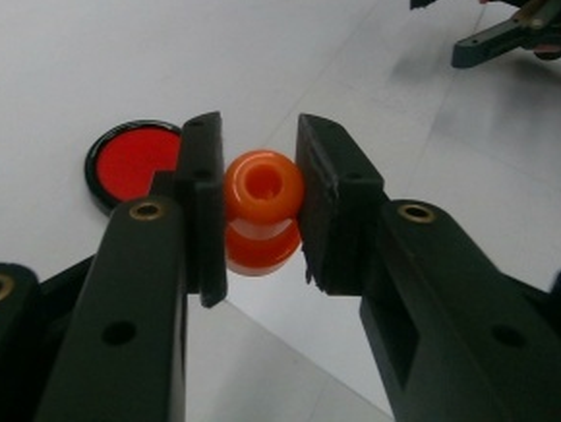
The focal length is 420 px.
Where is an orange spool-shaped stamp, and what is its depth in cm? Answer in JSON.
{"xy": [262, 175], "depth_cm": 10.3}
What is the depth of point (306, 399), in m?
0.183
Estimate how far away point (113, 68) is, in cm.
29.4
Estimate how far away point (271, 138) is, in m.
0.275
